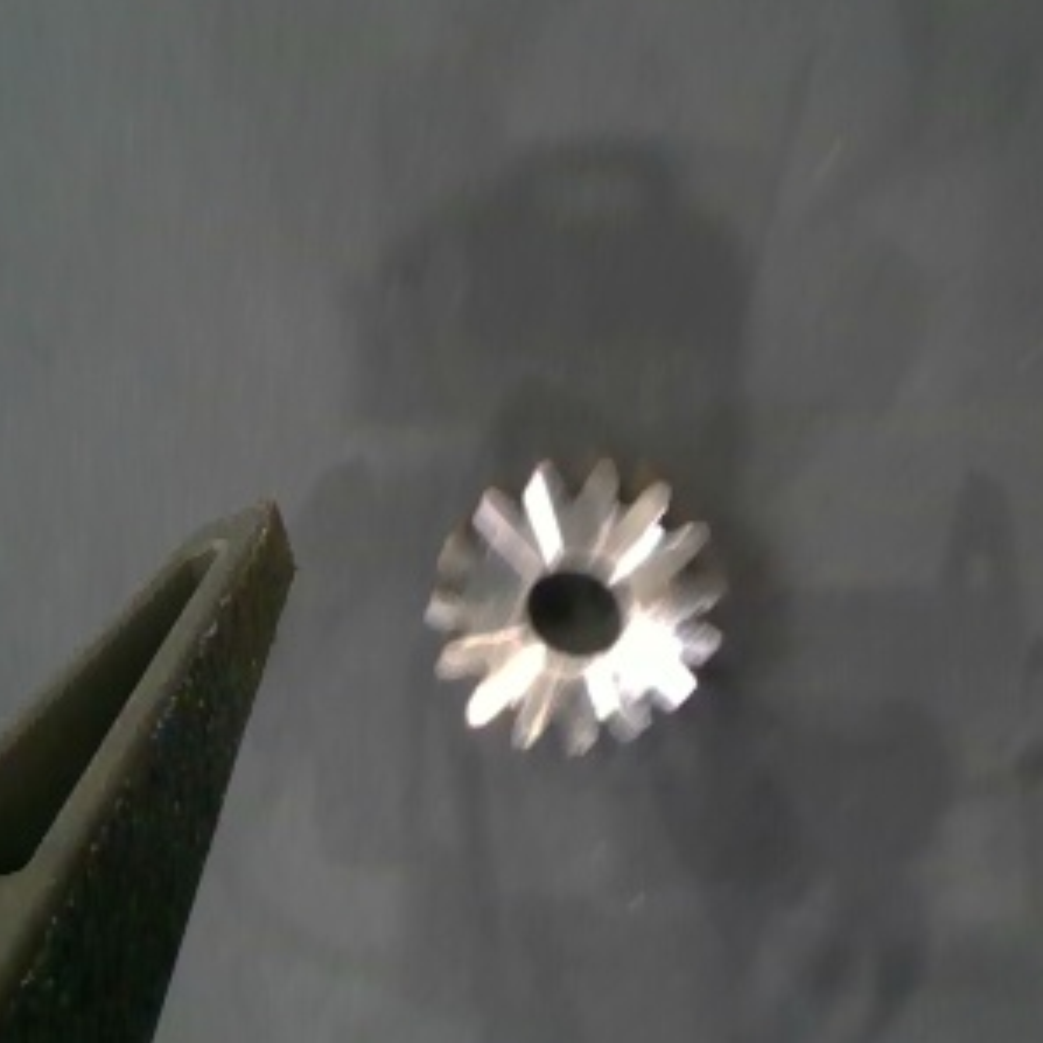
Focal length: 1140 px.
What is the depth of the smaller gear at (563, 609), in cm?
16.5
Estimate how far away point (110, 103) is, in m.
0.168
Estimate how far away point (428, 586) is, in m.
0.190
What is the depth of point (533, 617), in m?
0.169
